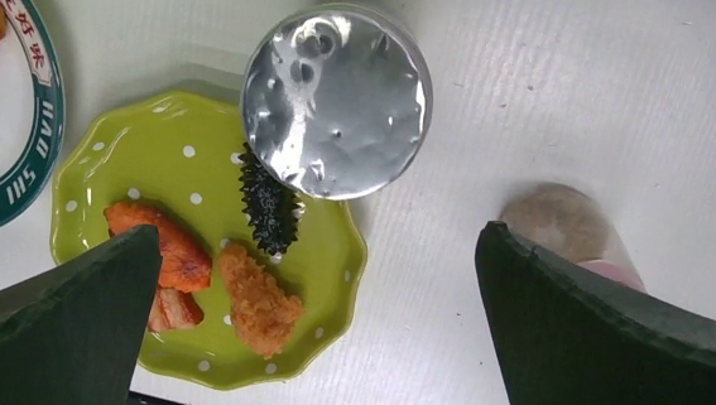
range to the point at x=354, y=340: 0.366 m
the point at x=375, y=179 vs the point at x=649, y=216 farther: the point at x=649, y=216
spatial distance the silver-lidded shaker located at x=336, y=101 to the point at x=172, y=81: 0.188 m
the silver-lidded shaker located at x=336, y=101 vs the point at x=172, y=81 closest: the silver-lidded shaker located at x=336, y=101
